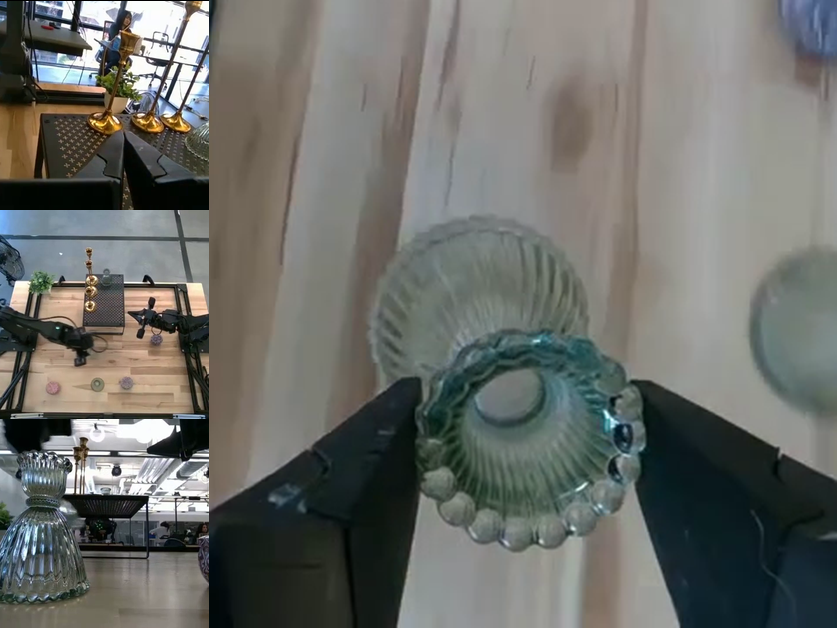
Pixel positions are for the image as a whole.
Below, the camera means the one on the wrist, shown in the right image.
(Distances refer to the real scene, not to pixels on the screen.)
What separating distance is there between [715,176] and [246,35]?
0.195 metres

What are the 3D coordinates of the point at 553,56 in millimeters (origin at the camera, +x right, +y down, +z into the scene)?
(12, -105, 232)

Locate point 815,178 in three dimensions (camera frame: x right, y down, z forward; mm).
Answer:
(121, -56, 247)

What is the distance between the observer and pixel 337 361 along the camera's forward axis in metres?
0.204

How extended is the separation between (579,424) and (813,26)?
9.06 inches

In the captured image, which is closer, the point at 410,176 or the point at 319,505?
the point at 319,505

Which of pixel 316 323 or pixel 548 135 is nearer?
pixel 316 323

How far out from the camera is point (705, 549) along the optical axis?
0.253 ft

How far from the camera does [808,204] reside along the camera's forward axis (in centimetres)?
24.5

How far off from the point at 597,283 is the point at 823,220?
3.99 inches

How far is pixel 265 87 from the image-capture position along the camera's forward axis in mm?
210

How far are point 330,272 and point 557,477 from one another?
0.469 feet

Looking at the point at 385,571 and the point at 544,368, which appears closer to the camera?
the point at 385,571

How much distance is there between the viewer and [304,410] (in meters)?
0.201

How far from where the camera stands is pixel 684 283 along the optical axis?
23.2 centimetres

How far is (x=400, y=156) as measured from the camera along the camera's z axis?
0.217m

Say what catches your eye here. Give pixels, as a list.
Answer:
- clear ribbed glass candle holder (506, 377)

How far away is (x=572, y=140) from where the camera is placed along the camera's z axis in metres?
0.230
